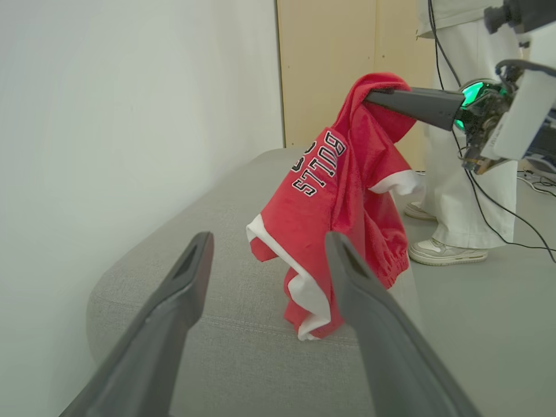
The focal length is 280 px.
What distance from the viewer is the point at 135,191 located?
2.330 feet

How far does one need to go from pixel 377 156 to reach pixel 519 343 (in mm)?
780

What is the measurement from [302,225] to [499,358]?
738 mm

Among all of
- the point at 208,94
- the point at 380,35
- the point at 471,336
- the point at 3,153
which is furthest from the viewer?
the point at 380,35

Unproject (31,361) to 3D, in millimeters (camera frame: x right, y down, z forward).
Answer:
(-464, 288, 488)

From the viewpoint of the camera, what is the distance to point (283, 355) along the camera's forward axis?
350 millimetres

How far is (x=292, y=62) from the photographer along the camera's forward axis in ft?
5.96

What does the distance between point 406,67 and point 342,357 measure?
1844mm

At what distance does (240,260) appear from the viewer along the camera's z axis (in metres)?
0.46

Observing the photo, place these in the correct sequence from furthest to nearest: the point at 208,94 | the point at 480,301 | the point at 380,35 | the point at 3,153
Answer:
the point at 380,35, the point at 208,94, the point at 480,301, the point at 3,153

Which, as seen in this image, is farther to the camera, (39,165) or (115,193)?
(115,193)

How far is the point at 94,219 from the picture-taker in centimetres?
60.3

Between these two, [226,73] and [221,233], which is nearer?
[221,233]

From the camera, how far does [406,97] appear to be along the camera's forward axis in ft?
0.77

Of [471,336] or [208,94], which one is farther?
[208,94]

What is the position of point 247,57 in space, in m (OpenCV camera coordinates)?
(-0.131, -0.664, 1.253)

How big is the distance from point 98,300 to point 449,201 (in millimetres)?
987

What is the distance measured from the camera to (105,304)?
0.43 meters

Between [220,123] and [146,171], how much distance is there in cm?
43.1

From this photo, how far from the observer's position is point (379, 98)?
244mm

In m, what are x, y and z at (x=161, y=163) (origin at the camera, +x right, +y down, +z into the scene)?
(-0.323, -0.125, 0.783)

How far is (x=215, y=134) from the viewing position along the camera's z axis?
3.419 ft

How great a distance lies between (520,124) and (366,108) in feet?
0.37
